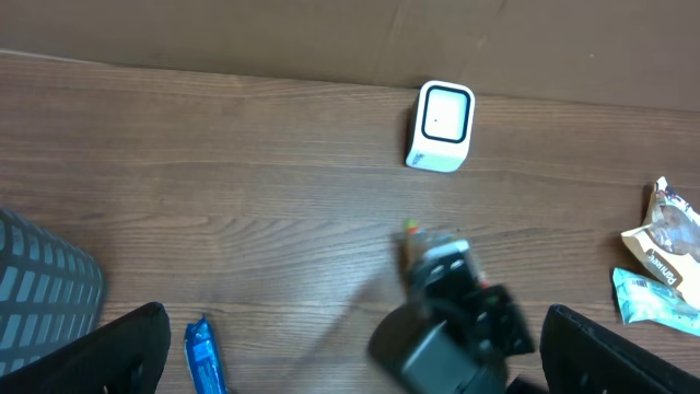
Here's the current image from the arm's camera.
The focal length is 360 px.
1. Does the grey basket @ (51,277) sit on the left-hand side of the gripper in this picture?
yes
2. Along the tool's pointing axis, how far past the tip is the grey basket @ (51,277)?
19.3 cm
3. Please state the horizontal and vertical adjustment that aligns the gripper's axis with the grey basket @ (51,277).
left by 28.4 cm, down by 14.1 cm
